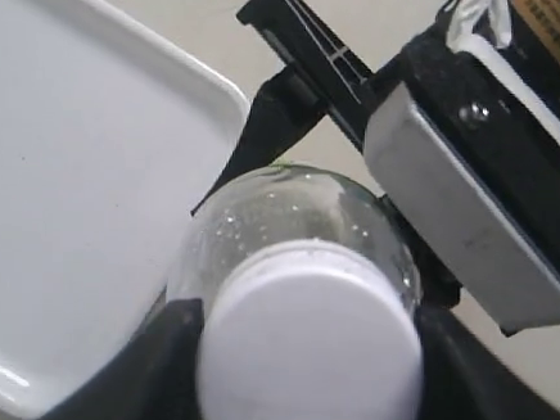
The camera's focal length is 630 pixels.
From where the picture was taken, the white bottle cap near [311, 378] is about 99 mm away.
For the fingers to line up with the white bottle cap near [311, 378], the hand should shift 1 mm left.
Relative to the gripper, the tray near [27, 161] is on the left.
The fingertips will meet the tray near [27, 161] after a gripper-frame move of 145 mm left, 33 mm down and 209 mm forward.
